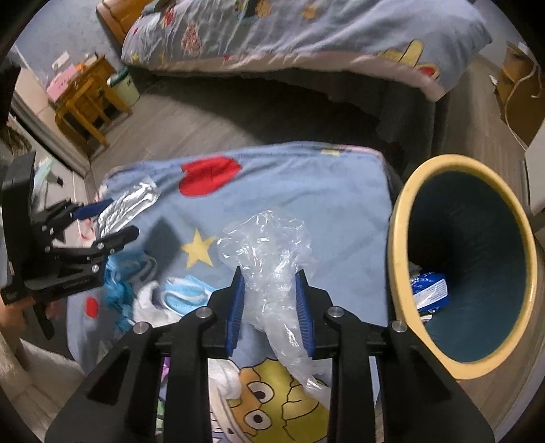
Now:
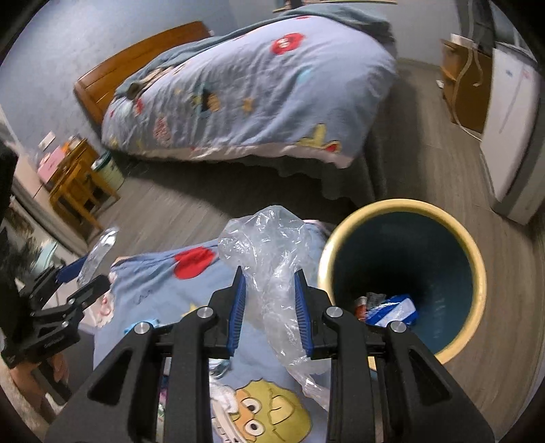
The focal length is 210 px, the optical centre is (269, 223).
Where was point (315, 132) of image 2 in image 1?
[408, 47]
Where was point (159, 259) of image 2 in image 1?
[161, 168]
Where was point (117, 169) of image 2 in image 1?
[133, 85]
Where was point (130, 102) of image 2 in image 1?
[158, 15]
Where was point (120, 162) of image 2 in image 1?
[138, 80]
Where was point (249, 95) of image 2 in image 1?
[314, 2]
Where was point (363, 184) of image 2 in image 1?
[426, 136]
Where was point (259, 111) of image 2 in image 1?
[325, 19]
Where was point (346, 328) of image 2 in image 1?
on the gripper
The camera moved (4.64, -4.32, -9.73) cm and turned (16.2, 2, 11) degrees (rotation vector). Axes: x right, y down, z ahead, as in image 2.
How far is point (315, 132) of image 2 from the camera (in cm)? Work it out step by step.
Match in image 1: (408, 47)
Lens distortion: too large to triangulate
Depth by eye ≈ 28.6 cm
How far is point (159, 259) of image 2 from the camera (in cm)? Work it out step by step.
Match in image 1: (161, 168)
Lens distortion: too large to triangulate
Depth by eye ≈ 39.0 cm
